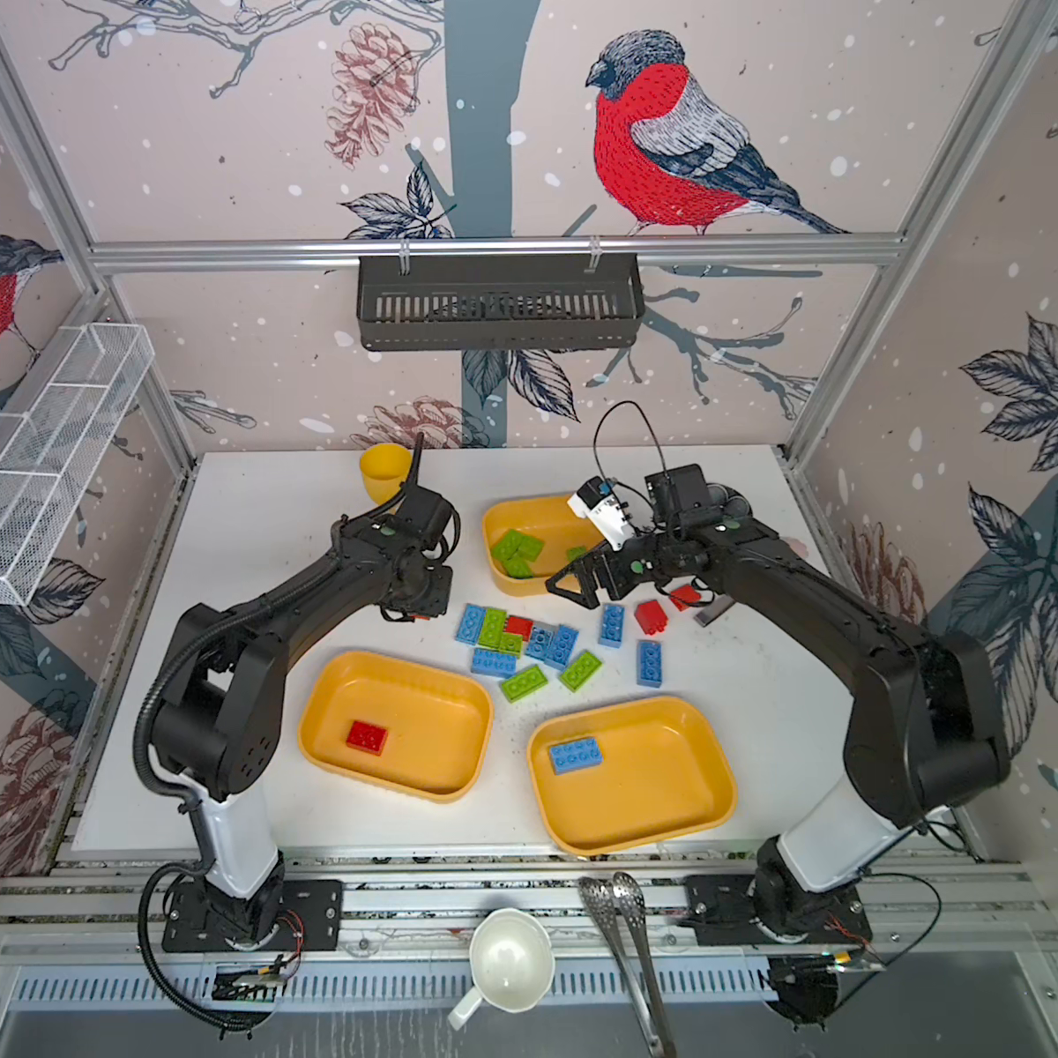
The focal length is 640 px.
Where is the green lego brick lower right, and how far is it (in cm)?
(583, 666), 95.0 cm
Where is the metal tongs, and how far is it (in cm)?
(618, 903), 70.4 cm
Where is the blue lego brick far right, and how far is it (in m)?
(649, 651), 0.956 m
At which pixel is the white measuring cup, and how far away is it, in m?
(513, 960), 0.708 m
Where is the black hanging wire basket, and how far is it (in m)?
(420, 303), 1.103 m
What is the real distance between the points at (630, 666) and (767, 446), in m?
0.593
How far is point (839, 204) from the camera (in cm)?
92.6
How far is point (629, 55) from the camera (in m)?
0.812
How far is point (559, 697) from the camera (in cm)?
92.6
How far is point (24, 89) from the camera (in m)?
0.810
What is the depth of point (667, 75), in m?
0.826
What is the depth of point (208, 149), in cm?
87.6
